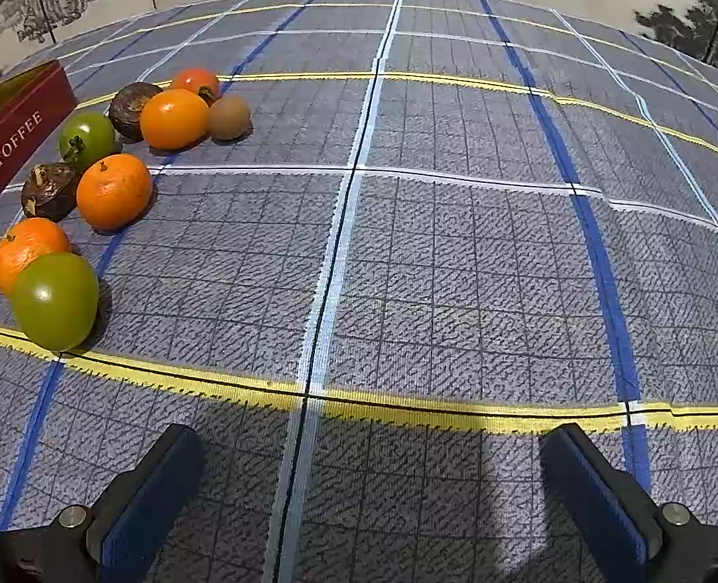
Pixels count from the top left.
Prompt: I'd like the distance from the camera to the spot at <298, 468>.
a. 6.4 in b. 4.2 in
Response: b

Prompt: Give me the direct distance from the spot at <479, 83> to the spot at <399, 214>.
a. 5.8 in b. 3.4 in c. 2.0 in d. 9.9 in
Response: a

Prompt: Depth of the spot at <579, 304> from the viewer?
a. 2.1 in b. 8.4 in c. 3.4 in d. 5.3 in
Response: d

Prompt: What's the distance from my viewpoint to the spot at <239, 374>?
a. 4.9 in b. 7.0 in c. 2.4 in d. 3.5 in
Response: a

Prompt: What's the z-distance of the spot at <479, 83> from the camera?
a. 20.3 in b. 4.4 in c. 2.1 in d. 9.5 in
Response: d

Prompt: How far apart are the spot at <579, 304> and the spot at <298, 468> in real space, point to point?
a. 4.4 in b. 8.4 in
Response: a

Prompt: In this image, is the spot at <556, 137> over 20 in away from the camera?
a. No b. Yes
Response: a

